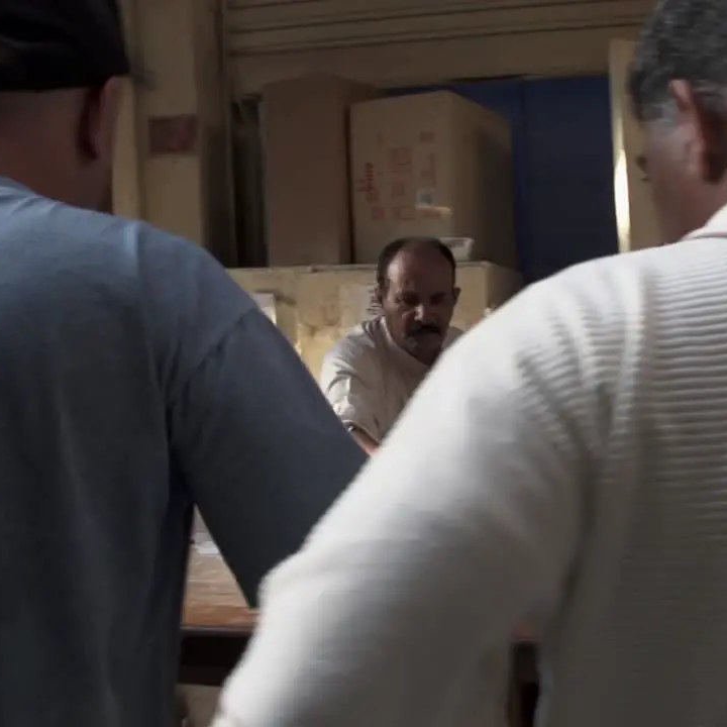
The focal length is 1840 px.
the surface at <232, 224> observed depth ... 16.7 ft
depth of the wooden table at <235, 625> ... 10.1 ft
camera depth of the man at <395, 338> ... 14.4 ft
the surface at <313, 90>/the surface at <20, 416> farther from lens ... The surface at <313, 90>
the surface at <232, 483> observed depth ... 7.7 ft
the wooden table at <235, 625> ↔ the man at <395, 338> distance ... 4.7 ft
